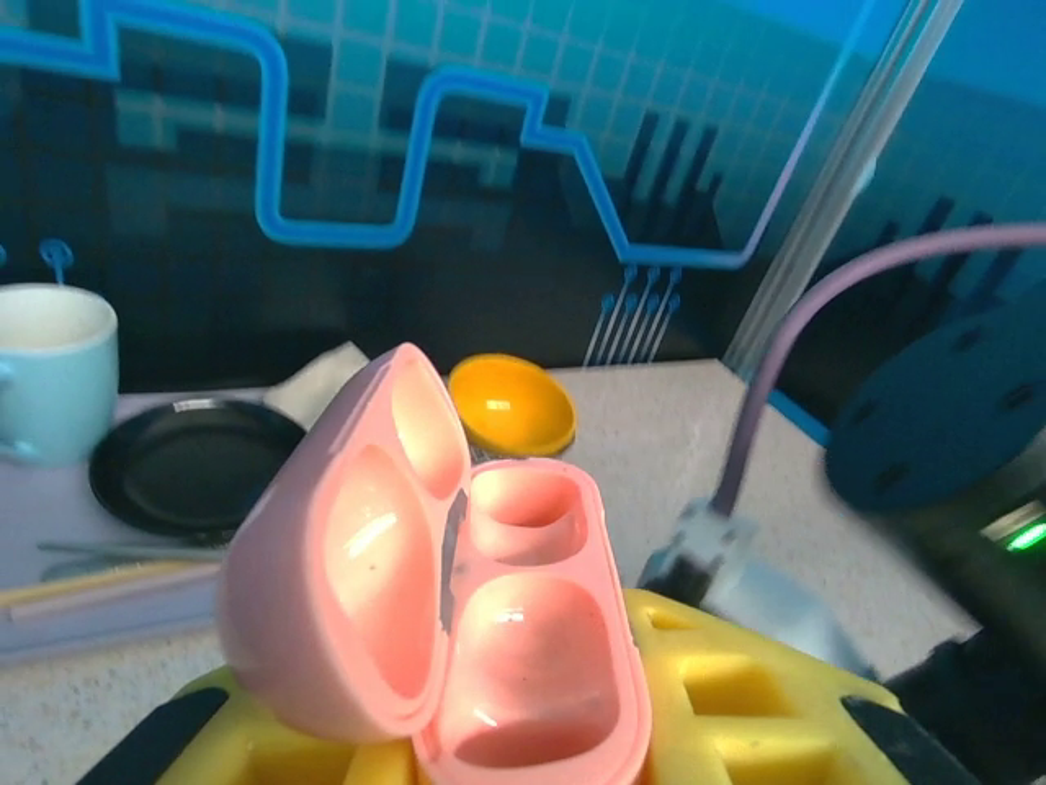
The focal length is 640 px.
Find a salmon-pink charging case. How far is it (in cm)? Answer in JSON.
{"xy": [409, 592], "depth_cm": 6.6}
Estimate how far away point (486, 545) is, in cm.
8.7
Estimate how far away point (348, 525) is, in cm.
6.1
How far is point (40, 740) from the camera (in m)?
0.31
